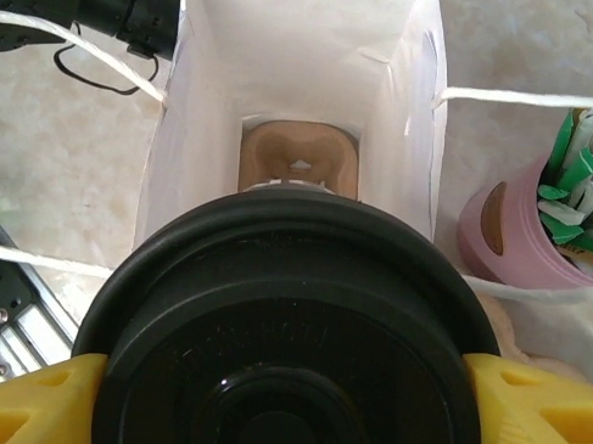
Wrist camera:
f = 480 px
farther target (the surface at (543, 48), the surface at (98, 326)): The surface at (543, 48)
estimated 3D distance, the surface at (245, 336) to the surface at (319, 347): 12 mm
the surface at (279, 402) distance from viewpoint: 78 mm
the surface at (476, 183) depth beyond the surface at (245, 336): 394 mm
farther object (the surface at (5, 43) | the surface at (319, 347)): The surface at (5, 43)
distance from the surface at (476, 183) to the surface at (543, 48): 166 mm
